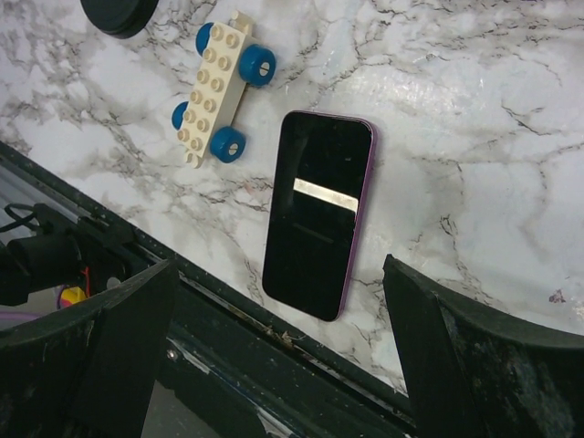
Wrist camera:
Input: How far is the phone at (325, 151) from my fingertips? No need to be exact.
Output: The phone is located 12 centimetres from the end effector's fingertips.
Input: How should I move, left or right, to get my gripper in line with the toy brick car?
Output: Compared with the jaws, the toy brick car is off to the left.
Input: i need the depth for the toy brick car
No need to be exact.
Output: Relative to the camera, the toy brick car sits at a depth of 25 centimetres.
